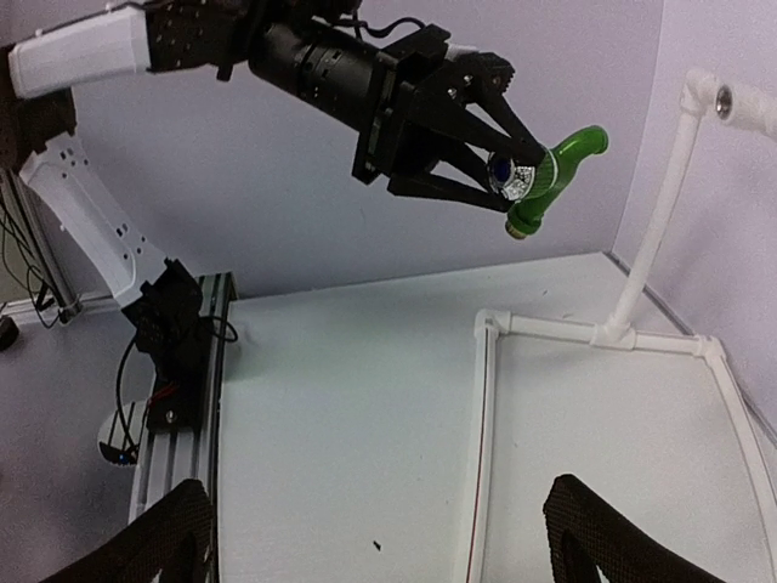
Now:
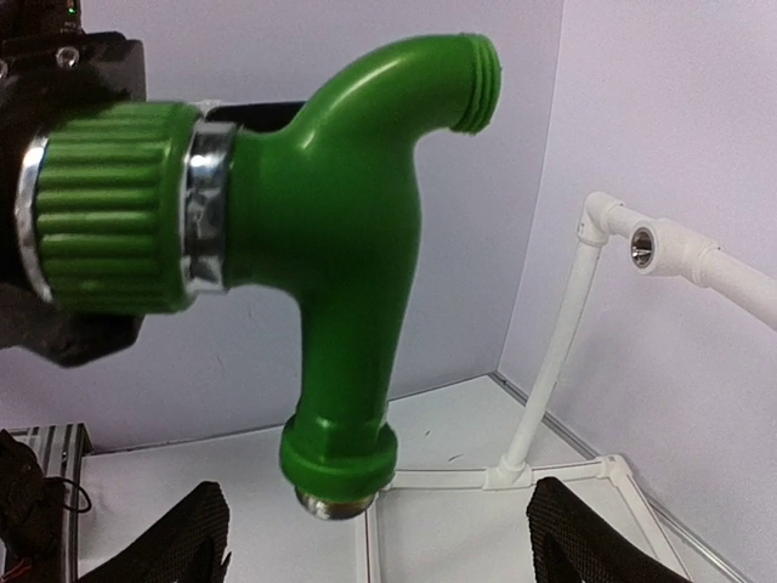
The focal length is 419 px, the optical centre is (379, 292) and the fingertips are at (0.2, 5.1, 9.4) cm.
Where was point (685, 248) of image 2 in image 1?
[760, 105]
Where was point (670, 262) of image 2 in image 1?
[747, 115]
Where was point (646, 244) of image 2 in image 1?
[728, 100]
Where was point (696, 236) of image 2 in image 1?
[771, 98]
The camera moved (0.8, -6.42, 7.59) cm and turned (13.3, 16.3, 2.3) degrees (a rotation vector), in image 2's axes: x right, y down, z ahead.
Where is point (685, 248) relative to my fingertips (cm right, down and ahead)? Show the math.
Match in image 1: (760, 105)
Lens distortion: too large to triangulate
Depth by eye ≈ 22.7 cm
Right of the camera ≈ 20.4 cm
Down from the camera ≈ -2.9 cm
From the fingertips = (right, down, depth) - fingertips = (20.4, -2.9, 22.7) - (0.2, 5.1, 9.4) = (20.2, -8.0, 13.3) cm
Between the fingers? no
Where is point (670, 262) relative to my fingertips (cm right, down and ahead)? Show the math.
Match in image 1: (747, 115)
Lens distortion: too large to triangulate
Depth by eye ≈ 23.6 cm
Right of the camera ≈ 19.7 cm
Down from the camera ≈ -2.0 cm
From the fingertips = (right, down, depth) - fingertips = (19.7, -2.0, 23.6) - (0.2, 5.1, 9.4) = (19.5, -7.1, 14.2) cm
Between the fingers? no
